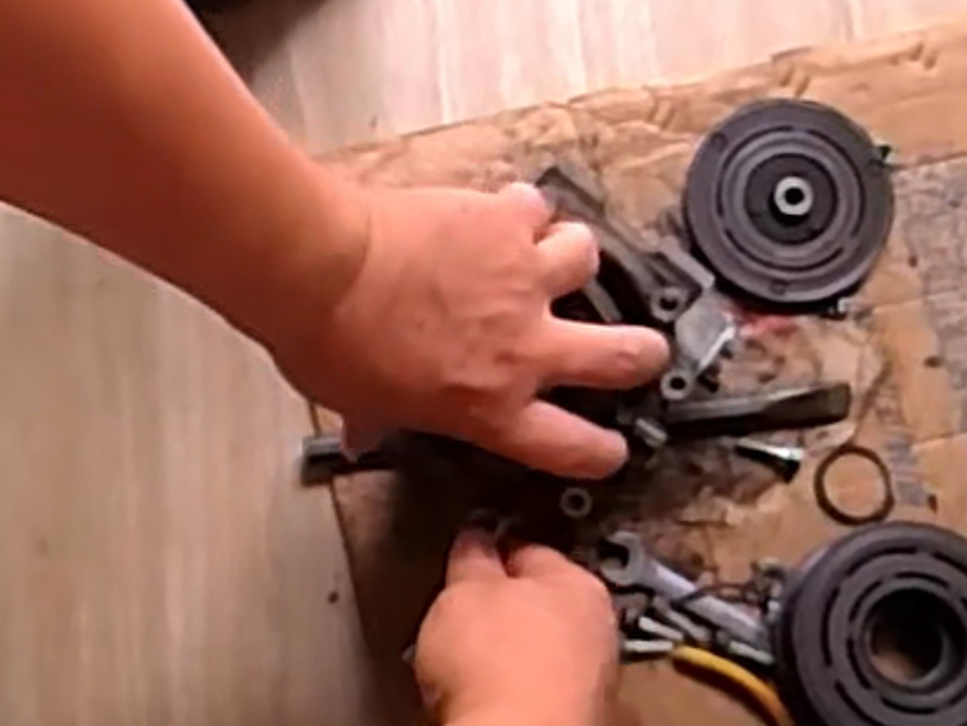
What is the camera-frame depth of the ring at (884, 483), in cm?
72.1
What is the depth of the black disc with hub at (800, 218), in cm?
73.9
